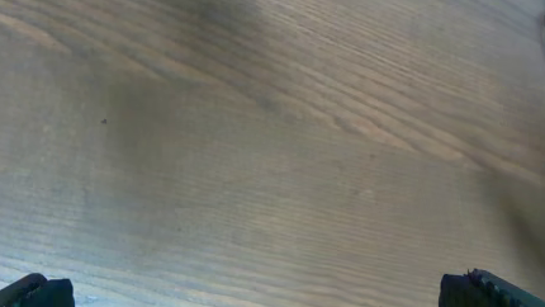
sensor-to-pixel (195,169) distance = 13.6 inches
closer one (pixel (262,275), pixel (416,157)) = pixel (262,275)
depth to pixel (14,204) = 11.5 inches
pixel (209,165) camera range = 13.8 inches
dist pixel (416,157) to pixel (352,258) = 5.0 inches
